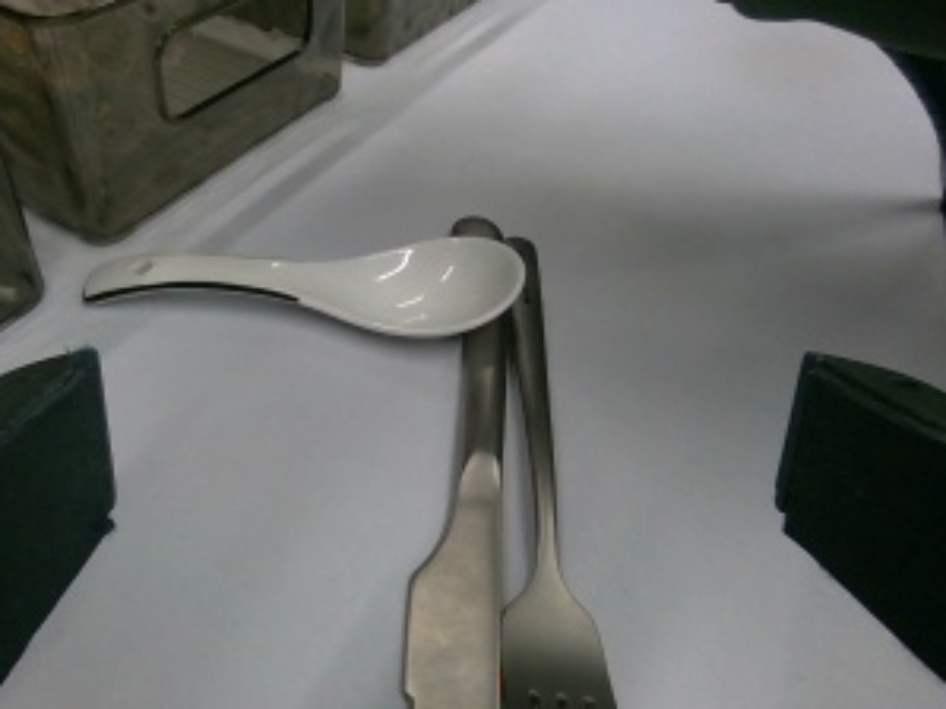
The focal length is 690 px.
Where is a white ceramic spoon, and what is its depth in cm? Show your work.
Pixel: (346, 286)
Edge pixels: (83, 288), (523, 288)
Apparent size = 523 - 83 = 440 px
Actual size: about 13.7 cm
Distance = focal length * actual size / apparent size = 690 * 13.7 / 440 = 21.5 cm
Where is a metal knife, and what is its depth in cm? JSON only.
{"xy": [466, 489], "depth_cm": 17.6}
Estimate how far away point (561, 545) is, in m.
0.170
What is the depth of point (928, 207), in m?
0.302
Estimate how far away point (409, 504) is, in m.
0.174
